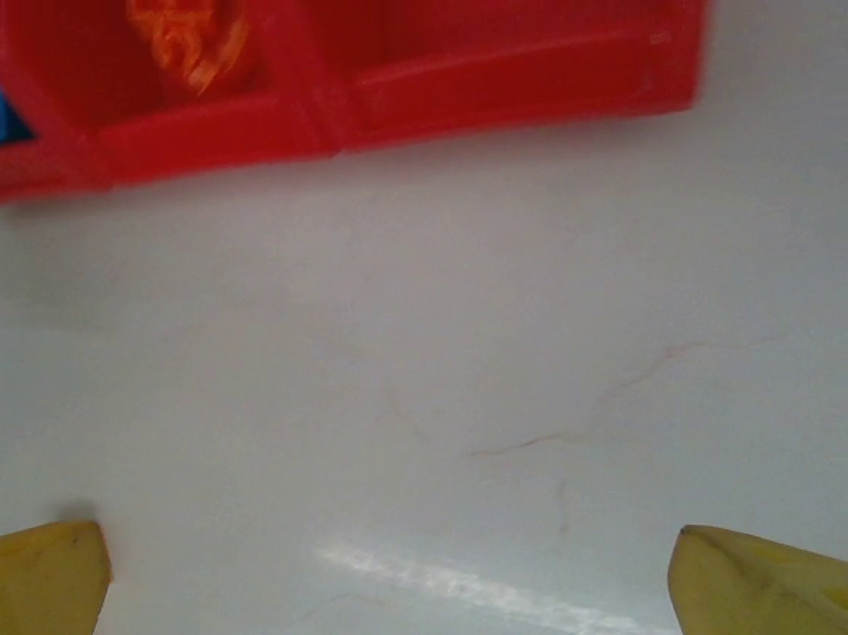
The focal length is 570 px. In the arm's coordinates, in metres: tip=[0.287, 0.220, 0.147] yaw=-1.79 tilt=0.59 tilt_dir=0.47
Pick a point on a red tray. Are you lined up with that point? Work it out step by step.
Red tray: at (357, 73)
Going straight down, the gripper lands at: (527, 429)
Offset right in the picture ≈ -0.048 m
Offset up in the picture ≈ 0.123 m
Picture right, in the arm's axes = (cos(yaw), sin(yaw)) = (cos(-1.79), sin(-1.79)) = (-0.217, -0.976)
Picture up, in the arm's axes = (-sin(yaw), cos(yaw)) = (0.976, -0.217)
Move = offset right × picture right + offset up × picture up = -0.048 × (-0.217, -0.976) + 0.123 × (0.976, -0.217) = (0.130, 0.020) m
Goal = tip + move = (0.287, 0.220) + (0.130, 0.020) = (0.417, 0.240) m
Length of the move = √(0.130² + 0.020²) = 0.132 m
Lined up (within 0.02 m)? 0.132 ≥ 0.02, so no
